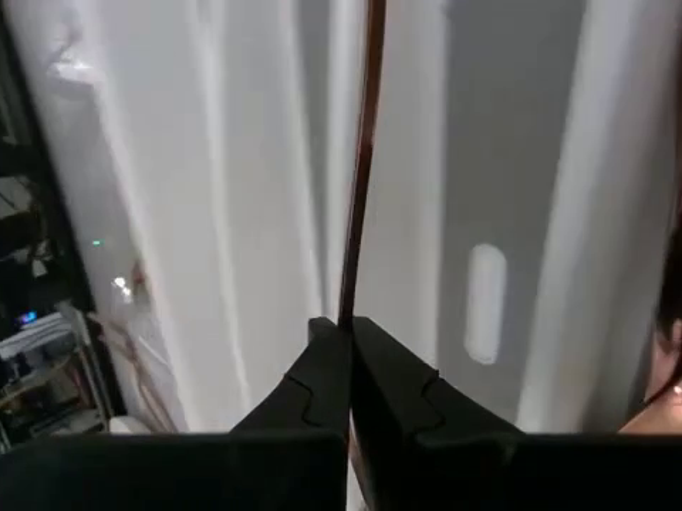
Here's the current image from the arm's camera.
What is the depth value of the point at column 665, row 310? Maybe 111 mm.
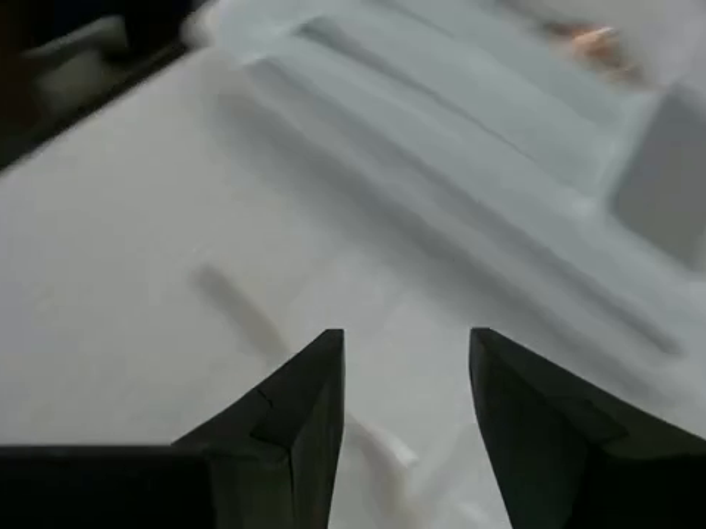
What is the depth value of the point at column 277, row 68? Maybe 338 mm.
